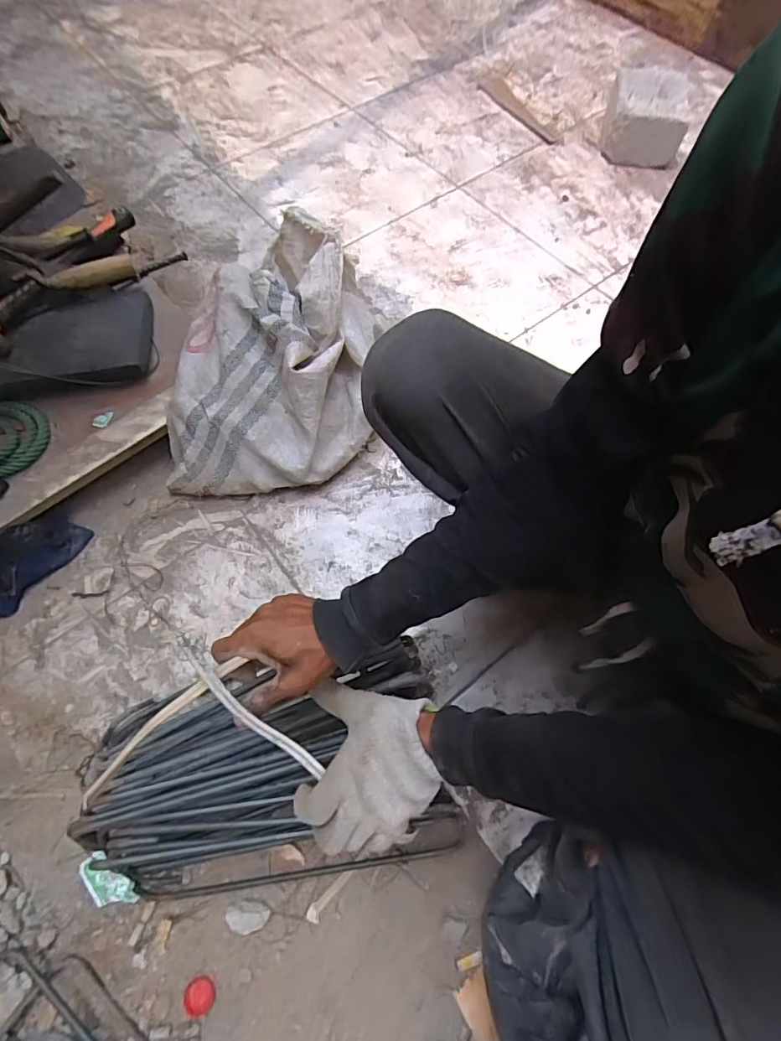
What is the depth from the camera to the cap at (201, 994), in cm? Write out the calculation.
Opposite edges: (199, 975), (199, 1018)
Physical span across the line of sight: about 4.6 cm
Span in pixels = 1018 - 975 = 43 px
Focal length: about 480 px
Depth = focal length * physical span / span in pixels = 480 * 4.6 / 43 = 51.3 cm
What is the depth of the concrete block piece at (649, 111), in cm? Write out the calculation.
Opposite edges: (644, 66), (644, 168)
Physical span across the line of sight: about 22.8 cm
Span in pixels = 168 - 66 = 102 px
Depth = focal length * physical span / span in pixels = 480 * 22.8 / 102 = 107.3 cm
